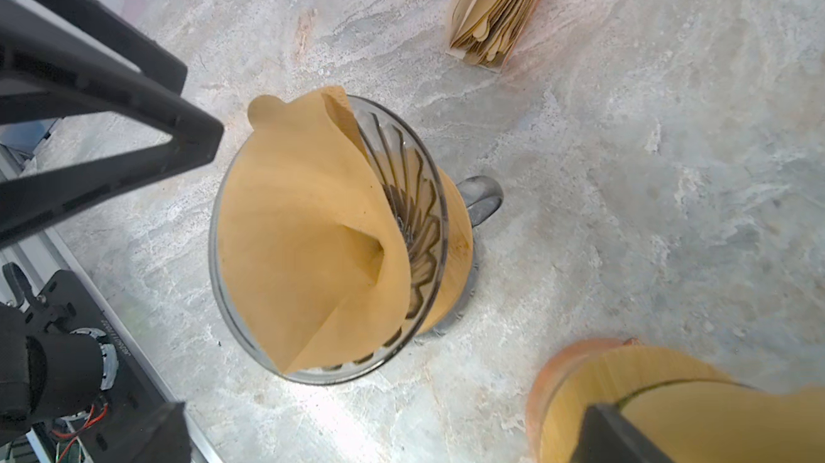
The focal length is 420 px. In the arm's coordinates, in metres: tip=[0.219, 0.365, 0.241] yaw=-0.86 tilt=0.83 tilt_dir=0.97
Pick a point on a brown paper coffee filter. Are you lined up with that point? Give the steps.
Brown paper coffee filter: at (303, 240)
Spot straight below the gripper: (468, 367)
Gap right in the picture ≈ -0.062 m
Gap up in the picture ≈ 0.060 m
Picture right, in the arm's axes = (cos(yaw), sin(yaw)) = (cos(-0.86), sin(-0.86)) = (0.652, -0.758)
Picture up, in the arm's axes = (-sin(yaw), cos(yaw)) = (0.758, 0.652)
Move = gap right * picture right + gap up * picture up = -0.062 * (0.652, -0.758) + 0.060 * (0.758, 0.652) = (0.005, 0.086) m
Goal = tip + move = (0.219, 0.365) + (0.005, 0.086) = (0.224, 0.451) m
Distance to move = sqrt(0.005^2 + 0.086^2) = 0.086 m
Lined up (within 0.02 m)? 0.086 >= 0.02, so no
